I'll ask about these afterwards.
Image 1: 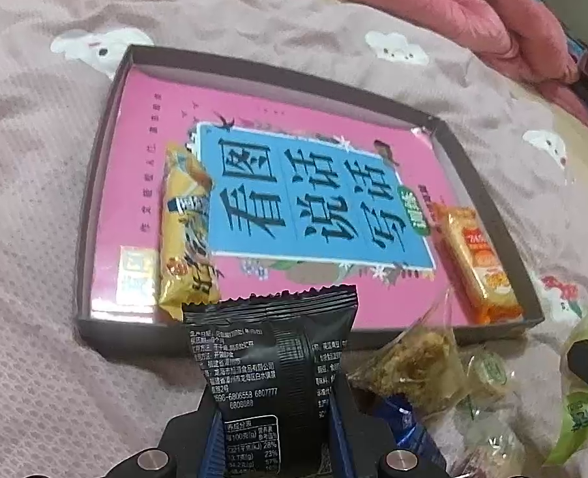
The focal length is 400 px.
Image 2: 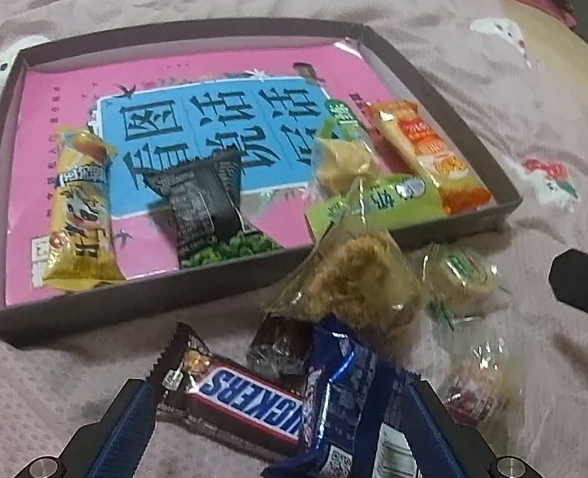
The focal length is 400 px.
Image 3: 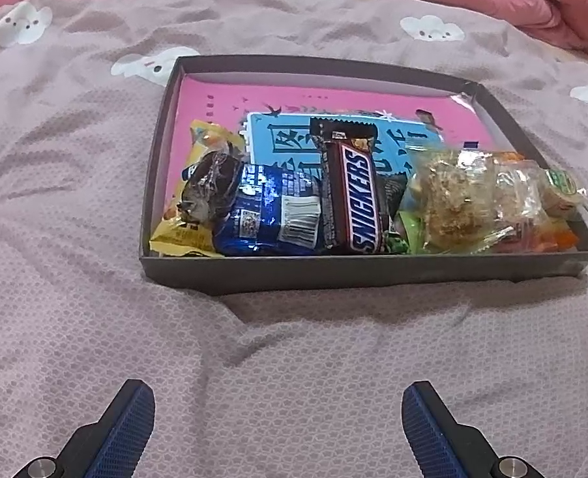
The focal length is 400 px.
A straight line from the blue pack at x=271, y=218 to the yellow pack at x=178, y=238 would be 49 mm long.
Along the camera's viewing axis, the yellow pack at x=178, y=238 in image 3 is 205 mm out.
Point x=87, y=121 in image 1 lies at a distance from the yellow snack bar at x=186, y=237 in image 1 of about 129 mm.
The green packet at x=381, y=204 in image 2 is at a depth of 211 mm.
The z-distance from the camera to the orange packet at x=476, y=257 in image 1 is 270 mm.
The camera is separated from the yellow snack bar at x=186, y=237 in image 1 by 176 mm.
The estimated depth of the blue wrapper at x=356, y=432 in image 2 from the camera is 127 mm.
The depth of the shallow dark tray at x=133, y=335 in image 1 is 149 mm.
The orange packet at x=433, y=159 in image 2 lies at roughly 237 mm from the camera.
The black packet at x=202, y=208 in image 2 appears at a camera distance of 176 mm.
